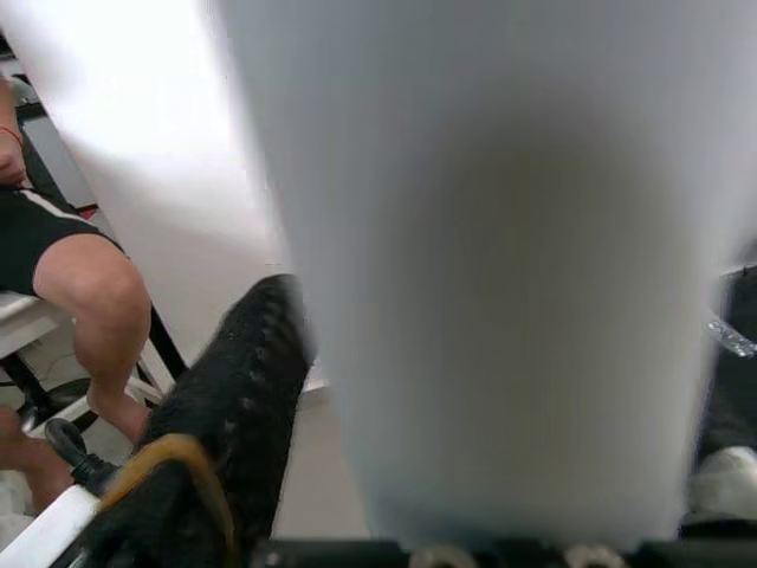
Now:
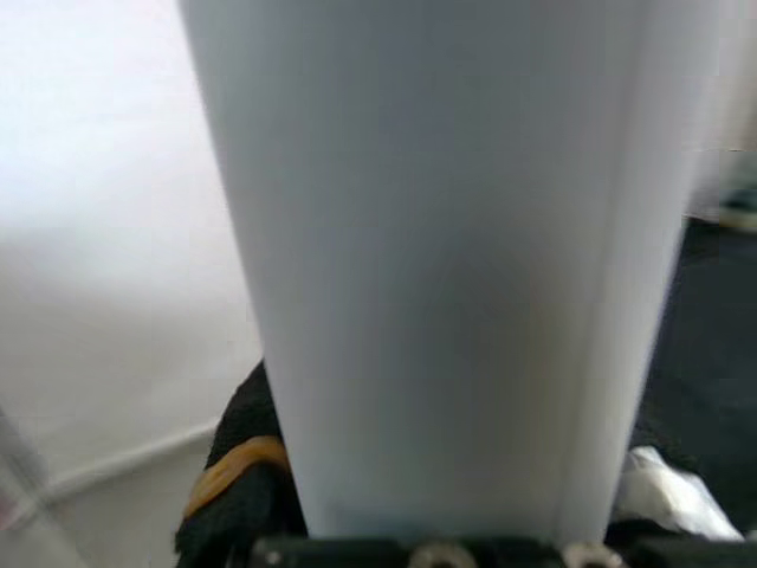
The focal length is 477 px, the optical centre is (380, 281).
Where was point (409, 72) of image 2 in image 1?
out of view
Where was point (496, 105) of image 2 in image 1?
out of view
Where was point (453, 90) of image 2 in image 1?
out of view
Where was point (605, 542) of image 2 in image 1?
on the gripper
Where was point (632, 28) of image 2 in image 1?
out of view
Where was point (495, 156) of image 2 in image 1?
out of view
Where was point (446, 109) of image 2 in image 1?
out of view
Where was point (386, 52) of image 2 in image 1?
out of view
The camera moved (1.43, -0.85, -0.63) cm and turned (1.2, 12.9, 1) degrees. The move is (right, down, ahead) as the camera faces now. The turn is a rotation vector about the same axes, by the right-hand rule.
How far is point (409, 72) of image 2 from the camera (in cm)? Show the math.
Match in image 1: out of view, so can't triangulate
Depth by eye ~ 4.2 cm
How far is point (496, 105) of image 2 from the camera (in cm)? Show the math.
Match in image 1: out of view, so can't triangulate
Depth by eye ~ 4.3 cm
